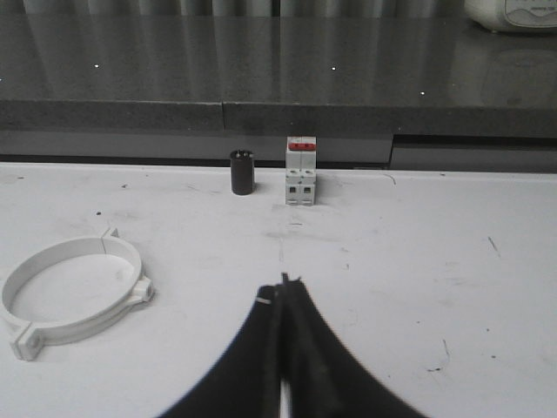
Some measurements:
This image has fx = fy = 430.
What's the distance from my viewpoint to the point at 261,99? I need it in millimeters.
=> around 566 mm
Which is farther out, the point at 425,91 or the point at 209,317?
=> the point at 425,91
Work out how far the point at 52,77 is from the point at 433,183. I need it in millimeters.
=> around 572 mm
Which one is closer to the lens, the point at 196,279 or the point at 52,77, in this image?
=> the point at 196,279
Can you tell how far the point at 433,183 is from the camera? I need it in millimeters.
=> around 567 mm
